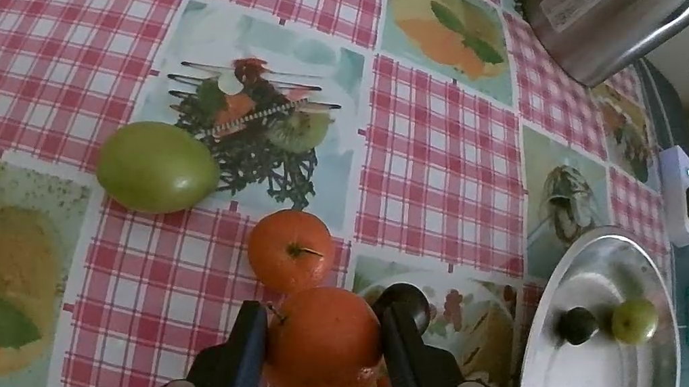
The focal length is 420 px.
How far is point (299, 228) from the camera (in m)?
0.18
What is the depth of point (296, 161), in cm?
21.7
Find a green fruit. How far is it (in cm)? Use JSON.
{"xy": [152, 168], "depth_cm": 15.8}
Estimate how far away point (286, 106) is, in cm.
22.4
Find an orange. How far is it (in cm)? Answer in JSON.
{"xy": [321, 357], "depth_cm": 11.3}
